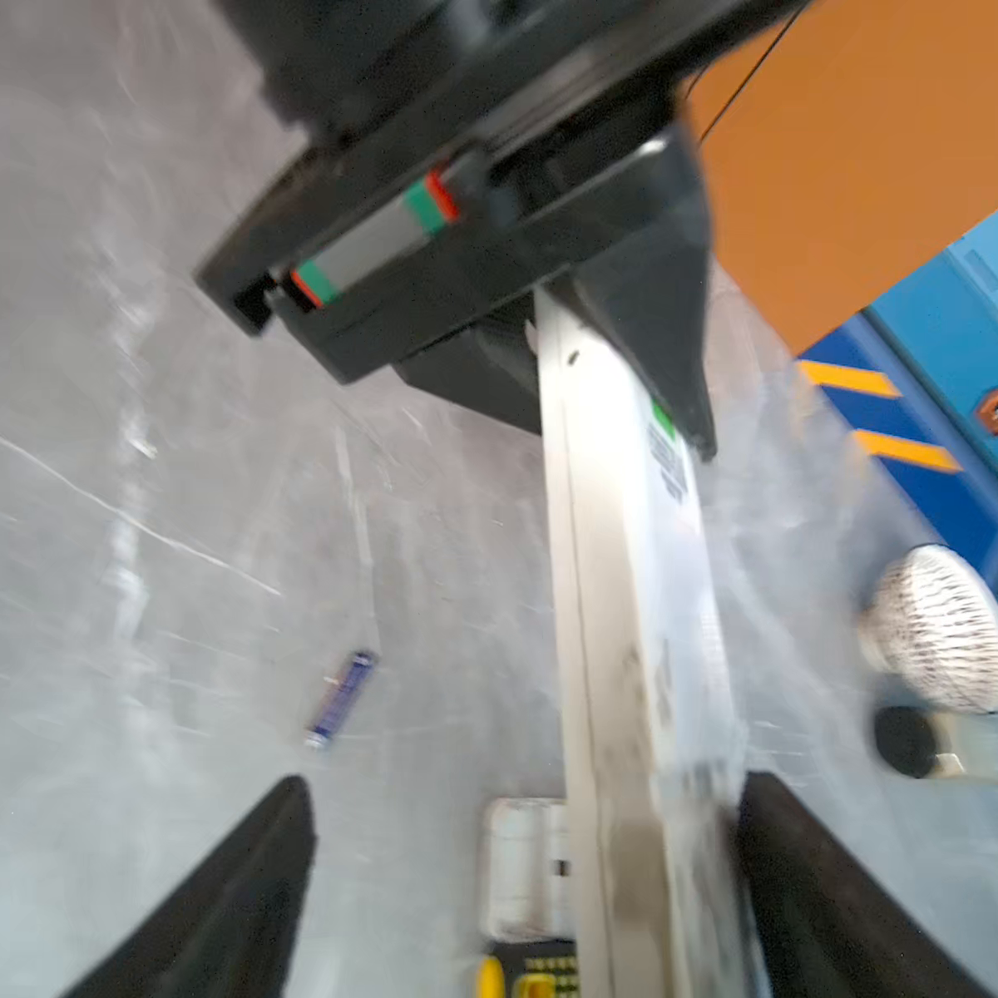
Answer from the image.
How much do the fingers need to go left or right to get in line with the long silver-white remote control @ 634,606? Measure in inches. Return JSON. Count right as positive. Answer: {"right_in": 0.7}
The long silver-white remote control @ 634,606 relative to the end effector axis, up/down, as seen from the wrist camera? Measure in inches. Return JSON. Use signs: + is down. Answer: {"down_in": -1.4}
